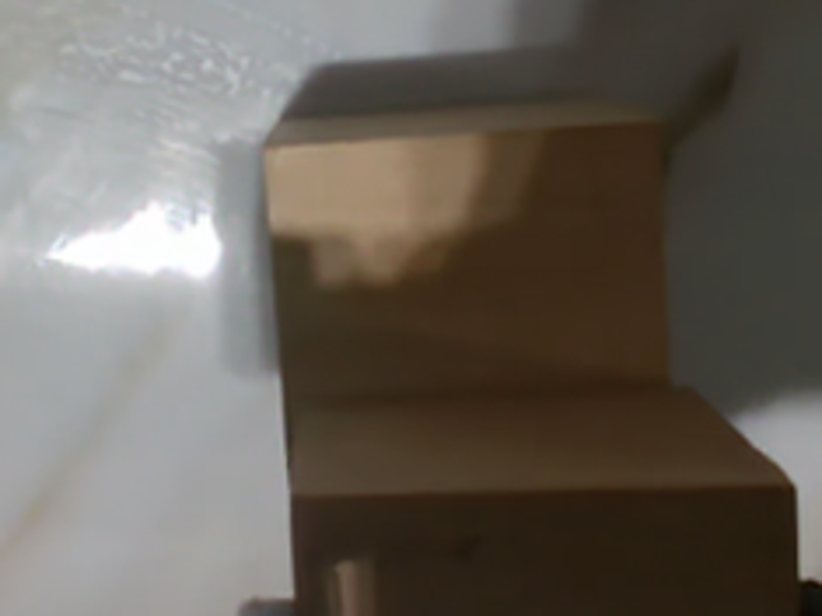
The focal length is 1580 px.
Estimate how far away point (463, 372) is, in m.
0.24
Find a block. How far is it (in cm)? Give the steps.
Position in the image: (540, 537)
Endpoints: (298, 585), (794, 558)
Span in the image = √((794 − 298)² + (585 − 558)²) = 497 px
Real span ≈ 5.3 cm
Distance from the camera = focal length × real span ÷ span in the image = 1580 × 5.3 ÷ 497 = 16.8 cm
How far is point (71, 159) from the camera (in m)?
0.30
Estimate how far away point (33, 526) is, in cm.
31.4
